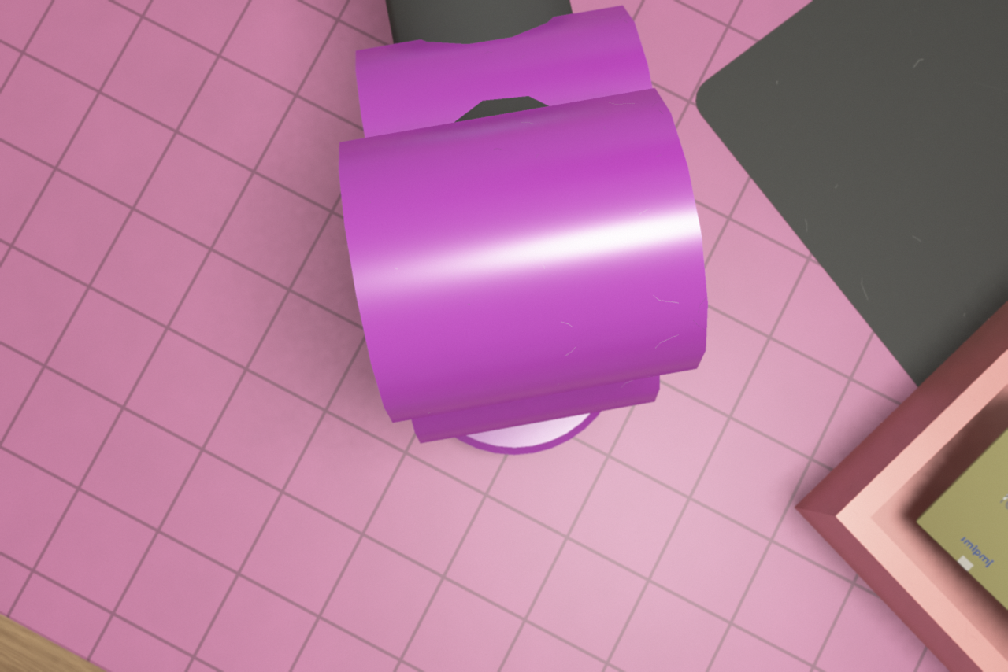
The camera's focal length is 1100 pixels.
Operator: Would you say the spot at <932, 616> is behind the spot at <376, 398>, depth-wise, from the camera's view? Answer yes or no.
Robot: No
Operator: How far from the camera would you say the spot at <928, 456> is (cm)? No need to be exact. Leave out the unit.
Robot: 53
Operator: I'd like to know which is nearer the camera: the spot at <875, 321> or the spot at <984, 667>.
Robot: spot at <984, 667>
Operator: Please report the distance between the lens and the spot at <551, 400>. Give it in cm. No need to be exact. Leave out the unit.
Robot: 41
